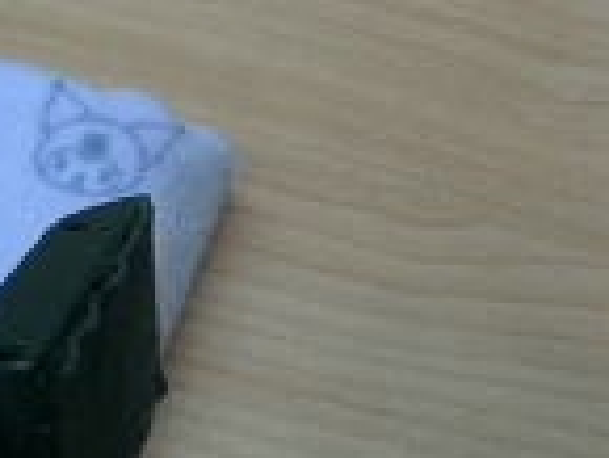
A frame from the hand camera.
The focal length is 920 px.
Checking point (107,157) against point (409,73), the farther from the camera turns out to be point (409,73).
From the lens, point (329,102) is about 228 mm away.
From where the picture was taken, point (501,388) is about 179 mm away.
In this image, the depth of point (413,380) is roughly 180 mm.
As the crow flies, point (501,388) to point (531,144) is 68 mm.
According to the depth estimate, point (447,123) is 223 mm from the camera.
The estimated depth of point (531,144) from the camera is 219 mm.
